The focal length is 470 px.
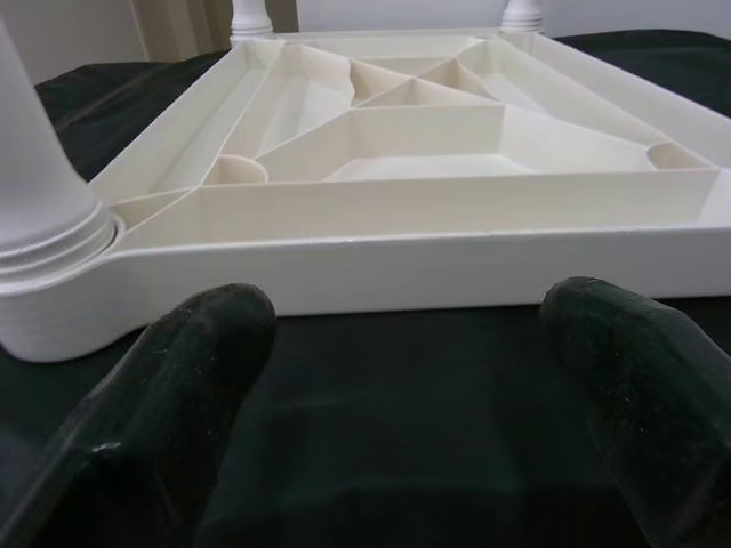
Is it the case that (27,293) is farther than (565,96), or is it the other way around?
(565,96)

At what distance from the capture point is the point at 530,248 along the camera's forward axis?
0.165 m

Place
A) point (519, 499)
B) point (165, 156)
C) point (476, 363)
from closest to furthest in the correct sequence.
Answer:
point (519, 499)
point (476, 363)
point (165, 156)

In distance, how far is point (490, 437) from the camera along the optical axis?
5.16 inches

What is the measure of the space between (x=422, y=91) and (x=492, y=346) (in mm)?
236

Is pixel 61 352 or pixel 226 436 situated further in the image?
pixel 61 352

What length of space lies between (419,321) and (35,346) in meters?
0.129

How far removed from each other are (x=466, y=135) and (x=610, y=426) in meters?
0.243

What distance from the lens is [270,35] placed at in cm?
50.9

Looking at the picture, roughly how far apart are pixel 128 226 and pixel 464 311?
5.15 inches

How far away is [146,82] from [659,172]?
47.8cm

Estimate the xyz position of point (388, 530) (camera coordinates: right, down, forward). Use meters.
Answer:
(0.004, 0.063, 0.113)

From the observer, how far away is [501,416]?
137 millimetres

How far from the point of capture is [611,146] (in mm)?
247

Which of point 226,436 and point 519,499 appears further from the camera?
point 519,499

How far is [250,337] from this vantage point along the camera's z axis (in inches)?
3.41

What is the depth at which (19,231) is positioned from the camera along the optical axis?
133mm

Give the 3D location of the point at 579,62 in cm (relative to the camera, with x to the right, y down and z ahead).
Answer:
(17.1, -17.4, 37.9)

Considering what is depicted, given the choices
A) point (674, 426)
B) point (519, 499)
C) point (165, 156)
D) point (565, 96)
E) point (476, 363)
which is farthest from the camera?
point (565, 96)

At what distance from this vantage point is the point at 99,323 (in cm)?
15.4

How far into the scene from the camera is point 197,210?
0.187 m

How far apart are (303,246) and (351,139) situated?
0.147m

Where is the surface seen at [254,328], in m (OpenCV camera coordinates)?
(-0.022, 0.011, 0.088)
